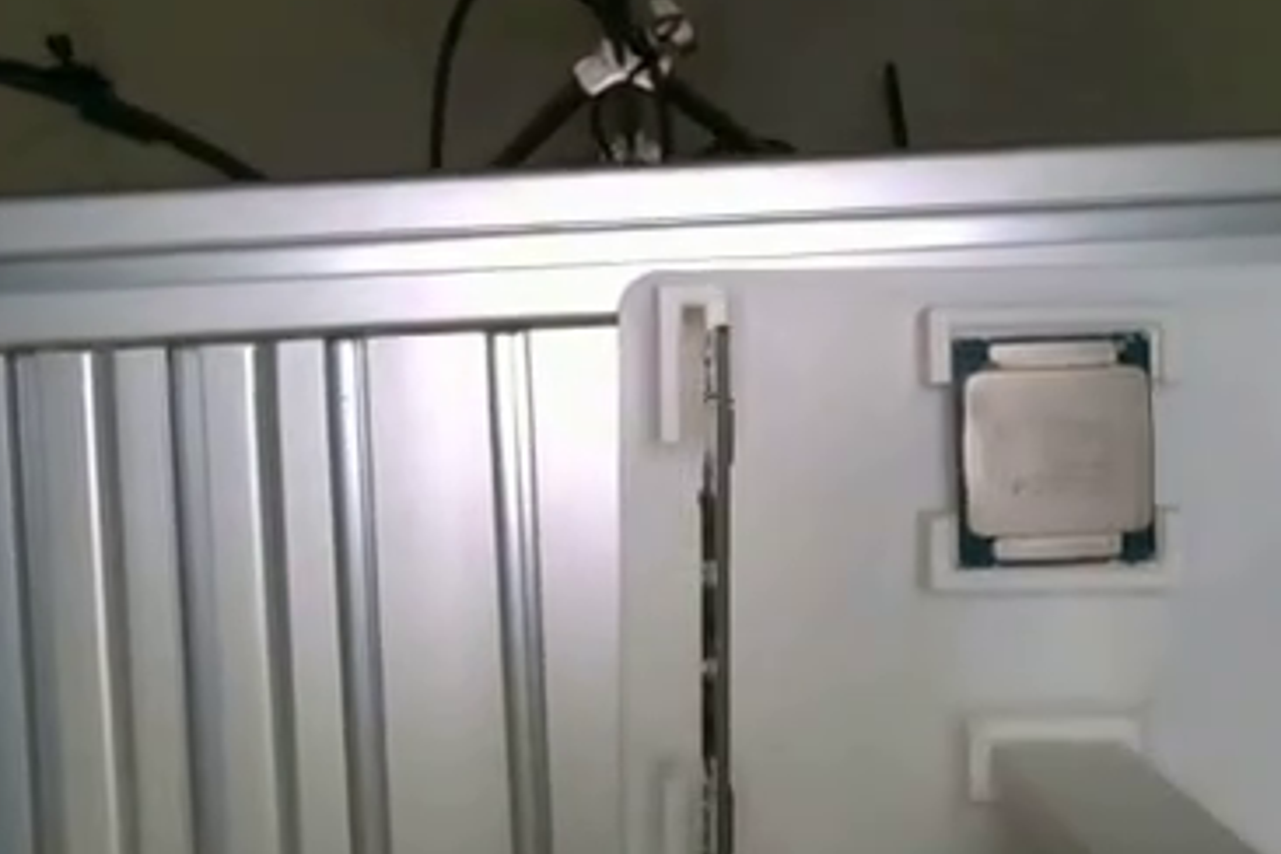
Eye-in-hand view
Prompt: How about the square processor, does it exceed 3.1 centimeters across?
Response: yes

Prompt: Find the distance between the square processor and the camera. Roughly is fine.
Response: 31 centimeters

